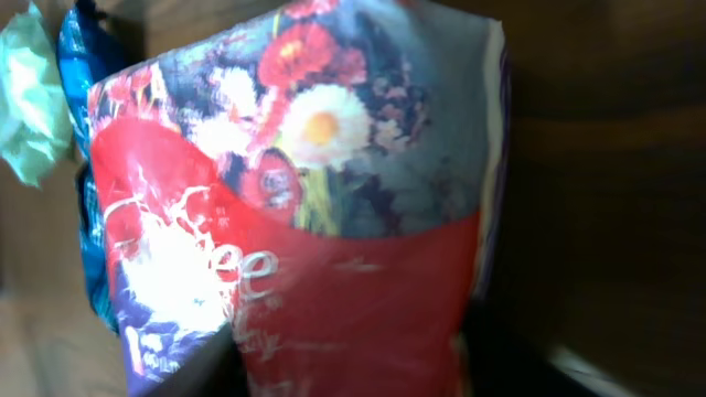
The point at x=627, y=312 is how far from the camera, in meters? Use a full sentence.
The camera sees the point at x=627, y=312 at a depth of 0.083 meters.
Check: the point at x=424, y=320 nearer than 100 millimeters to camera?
yep
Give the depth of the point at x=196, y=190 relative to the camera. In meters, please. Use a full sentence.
Seen from the camera, the point at x=196, y=190 lies at a depth of 0.078 meters.
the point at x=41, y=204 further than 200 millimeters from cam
yep
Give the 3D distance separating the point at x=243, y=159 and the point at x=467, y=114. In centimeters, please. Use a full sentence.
Taking depth into account, the point at x=243, y=159 and the point at x=467, y=114 are 4.3 centimeters apart.
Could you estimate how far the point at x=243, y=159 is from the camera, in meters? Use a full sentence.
From the viewpoint of this photo, the point at x=243, y=159 is 0.070 meters away.
